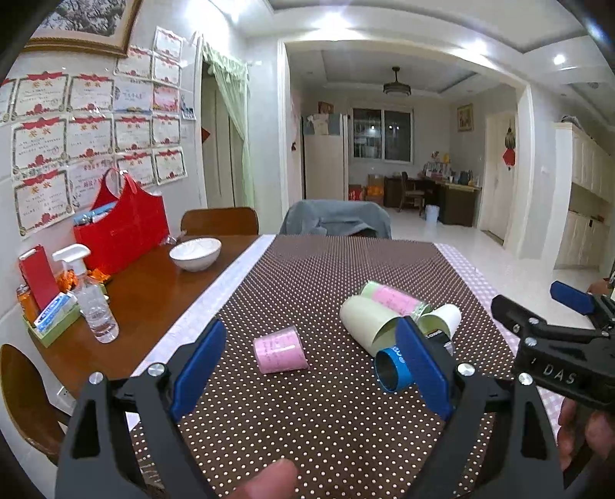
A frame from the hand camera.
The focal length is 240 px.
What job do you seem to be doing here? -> Tidying or picking up cups
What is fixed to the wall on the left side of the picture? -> Rows of paper certificates with red decorations are fixed to the wall.
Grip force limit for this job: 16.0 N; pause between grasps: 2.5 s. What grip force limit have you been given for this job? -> 16.0 N
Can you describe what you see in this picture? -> Two black gripper fingers with blue pads reach over a dotted tablecloth with several cup-like containers lying on it, in a bright home with certificates on the wall and a fridge in the background.
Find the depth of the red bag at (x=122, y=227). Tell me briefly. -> 0.66 m, roughly.
